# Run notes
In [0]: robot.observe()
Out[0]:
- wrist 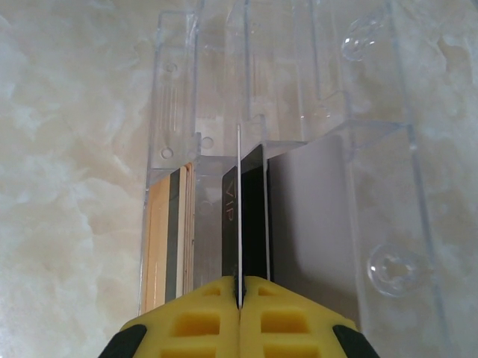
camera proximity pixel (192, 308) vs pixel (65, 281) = pixel (192, 308)
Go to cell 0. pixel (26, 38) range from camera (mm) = 188
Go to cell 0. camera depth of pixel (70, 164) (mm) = 173
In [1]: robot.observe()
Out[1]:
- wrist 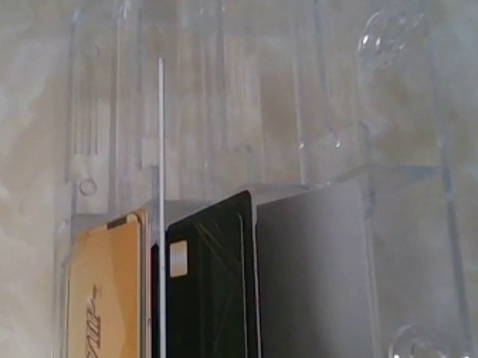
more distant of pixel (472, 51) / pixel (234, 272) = pixel (472, 51)
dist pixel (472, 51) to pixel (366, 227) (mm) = 194
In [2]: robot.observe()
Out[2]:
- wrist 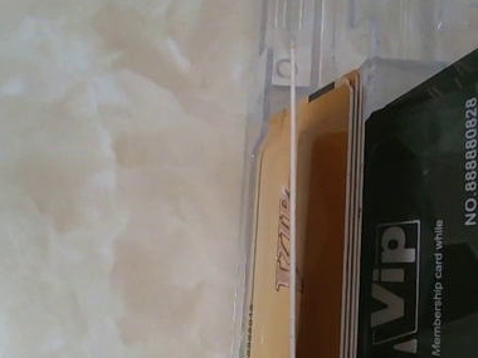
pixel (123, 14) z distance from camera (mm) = 181
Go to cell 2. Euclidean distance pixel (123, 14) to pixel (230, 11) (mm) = 37
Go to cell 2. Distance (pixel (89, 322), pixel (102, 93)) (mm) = 76
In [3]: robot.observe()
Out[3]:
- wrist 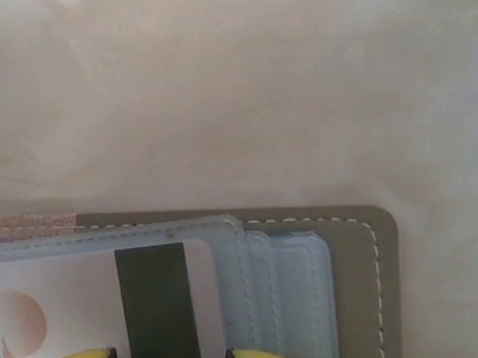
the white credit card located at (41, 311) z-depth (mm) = 97
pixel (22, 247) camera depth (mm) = 100
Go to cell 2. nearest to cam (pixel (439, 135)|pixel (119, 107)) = pixel (439, 135)
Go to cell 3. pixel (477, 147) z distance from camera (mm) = 92
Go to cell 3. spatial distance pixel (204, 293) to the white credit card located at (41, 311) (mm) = 31
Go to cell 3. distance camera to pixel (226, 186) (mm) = 99
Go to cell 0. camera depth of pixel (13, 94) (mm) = 178
